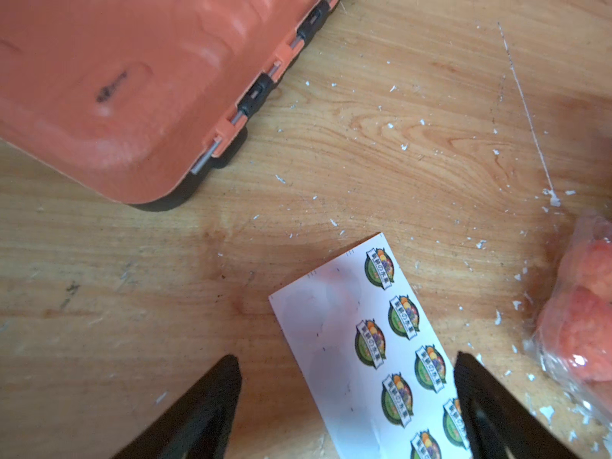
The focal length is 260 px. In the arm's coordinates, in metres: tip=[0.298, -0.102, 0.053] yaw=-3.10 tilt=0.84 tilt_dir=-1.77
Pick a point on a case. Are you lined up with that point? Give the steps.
Case: pixel (91, 79)
Where the gripper would land if lowered vertically: (325, 354)
Error right in the picture ≈ -0.092 m
Error up in the picture ≈ 0.088 m
Picture right, in the arm's axes = (cos(yaw), sin(yaw)) = (cos(-3.10), sin(-3.10)) = (-0.999, -0.042)
Picture up, in the arm's axes = (-sin(yaw), cos(yaw)) = (0.042, -0.999)
Move = error right * picture right + error up * picture up = -0.092 * (-0.999, -0.042) + 0.088 * (0.042, -0.999) = (0.096, -0.084) m
Goal = tip + move = (0.298, -0.102) + (0.096, -0.084) = (0.394, -0.186) m
Length of the move = sqrt(0.096^2 + (-0.084)^2) = 0.128 m
Lined up (within 0.02 m)? 0.128 >= 0.02, so no
